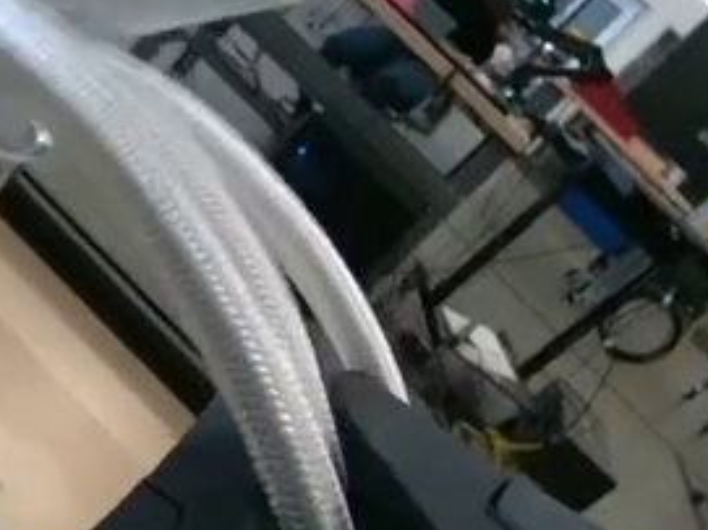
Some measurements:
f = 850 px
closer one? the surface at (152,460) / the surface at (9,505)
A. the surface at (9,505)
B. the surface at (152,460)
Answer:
A
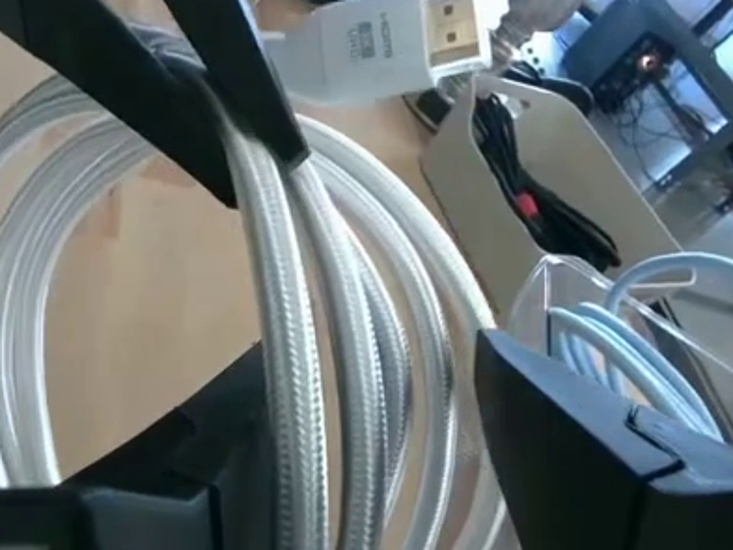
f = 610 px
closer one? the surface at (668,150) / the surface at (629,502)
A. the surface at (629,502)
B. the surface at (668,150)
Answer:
A
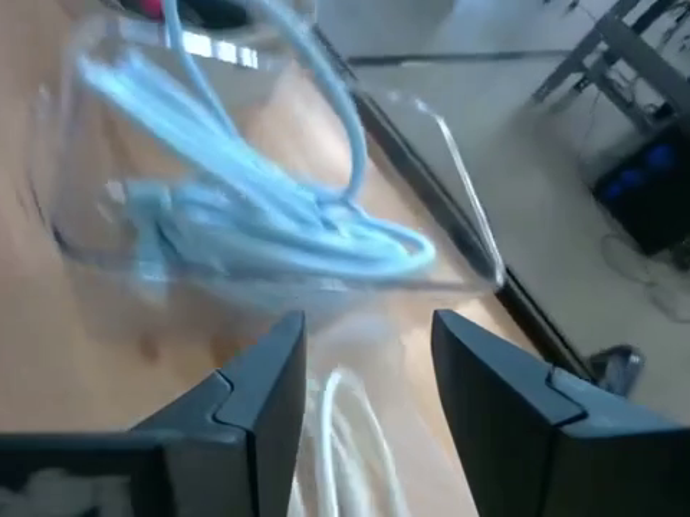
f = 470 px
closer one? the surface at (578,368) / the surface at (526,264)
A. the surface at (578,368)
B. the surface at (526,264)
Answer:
A
